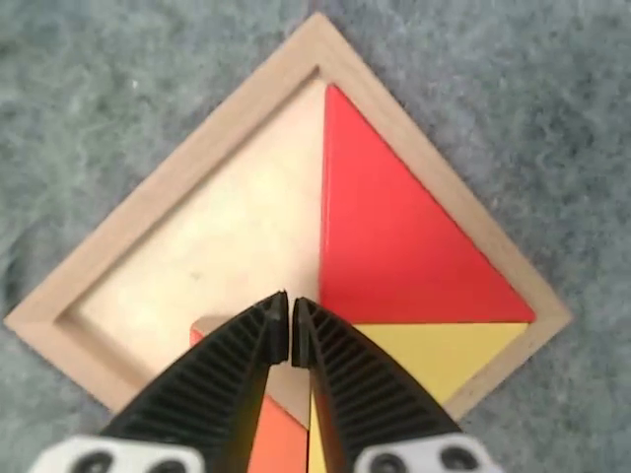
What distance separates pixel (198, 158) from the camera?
Roughly 0.124 m.
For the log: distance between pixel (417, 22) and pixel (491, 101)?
Roughly 0.032 m.
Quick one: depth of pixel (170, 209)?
Roughly 0.127 m.
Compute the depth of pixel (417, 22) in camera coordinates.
Roughly 0.130 m.
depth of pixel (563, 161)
Roughly 0.141 m.
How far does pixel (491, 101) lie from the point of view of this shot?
Roughly 0.135 m.
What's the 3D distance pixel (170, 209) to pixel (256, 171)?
Roughly 0.027 m.
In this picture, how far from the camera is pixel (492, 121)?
Roughly 0.136 m.
